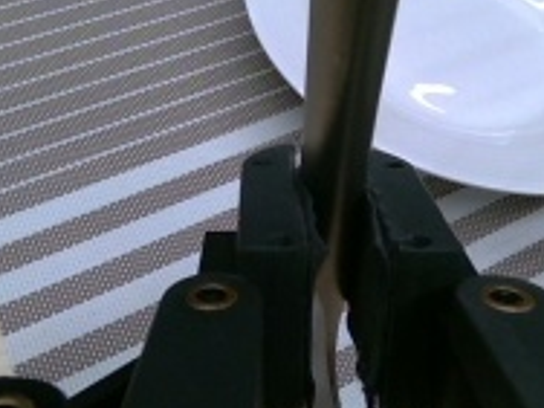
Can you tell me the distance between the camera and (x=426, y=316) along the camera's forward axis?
0.262 ft

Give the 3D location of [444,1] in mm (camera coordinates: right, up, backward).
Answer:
(88, 104, -316)

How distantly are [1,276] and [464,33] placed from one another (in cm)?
23.4

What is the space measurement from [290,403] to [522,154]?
0.19m

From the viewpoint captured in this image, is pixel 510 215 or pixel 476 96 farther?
pixel 476 96

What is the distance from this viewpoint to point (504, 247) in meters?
0.25

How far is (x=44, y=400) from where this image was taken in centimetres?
6.1

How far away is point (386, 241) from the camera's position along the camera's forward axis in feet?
0.27

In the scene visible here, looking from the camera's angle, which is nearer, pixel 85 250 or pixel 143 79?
pixel 85 250

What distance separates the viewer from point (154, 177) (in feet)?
0.83

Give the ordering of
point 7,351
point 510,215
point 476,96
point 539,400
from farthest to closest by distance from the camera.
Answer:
point 476,96 > point 510,215 > point 7,351 > point 539,400

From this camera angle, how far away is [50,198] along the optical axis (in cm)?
24.4

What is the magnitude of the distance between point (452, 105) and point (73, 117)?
0.543ft

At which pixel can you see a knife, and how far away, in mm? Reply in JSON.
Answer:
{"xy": [360, 10], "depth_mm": 67}

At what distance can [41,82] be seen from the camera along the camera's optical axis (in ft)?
0.90

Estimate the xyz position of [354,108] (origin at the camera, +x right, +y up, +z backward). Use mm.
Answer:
(10, 12, -79)

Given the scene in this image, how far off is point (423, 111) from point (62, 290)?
6.53 inches

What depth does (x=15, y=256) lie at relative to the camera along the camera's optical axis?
0.755ft
